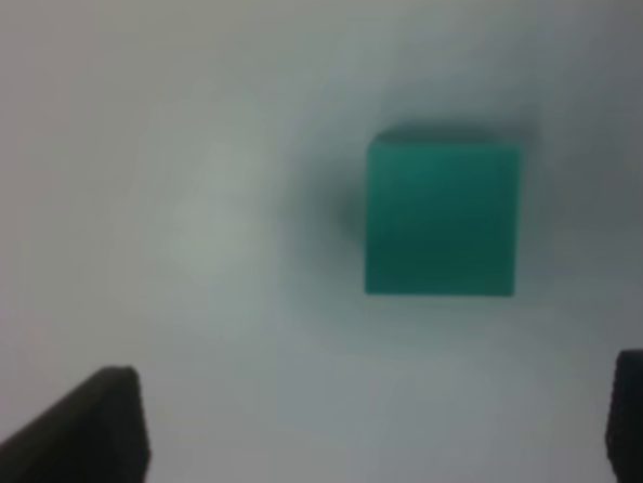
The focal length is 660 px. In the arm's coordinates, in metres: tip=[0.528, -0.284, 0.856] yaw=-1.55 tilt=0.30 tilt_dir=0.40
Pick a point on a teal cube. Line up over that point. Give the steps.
Teal cube: at (441, 216)
Where the gripper would land: (378, 283)
Error right in the image ≈ 0.017 m
Error up in the image ≈ 0.026 m
Image right, in the arm's axes = (cos(yaw), sin(yaw)) = (cos(-1.55), sin(-1.55)) = (0.021, -1.000)
Image up, in the arm's axes = (-sin(yaw), cos(yaw)) = (1.000, 0.021)
Move = error right × image right + error up × image up = 0.017 × (0.021, -1.000) + 0.026 × (1.000, 0.021) = (0.026, -0.016) m
New position = tip + move = (0.528, -0.284) + (0.026, -0.016) = (0.554, -0.300) m
Length of the move = √(0.026² + (-0.016)²) = 0.031 m
Lined up already (within 0.02 m)? 0.031 ≥ 0.02, so no
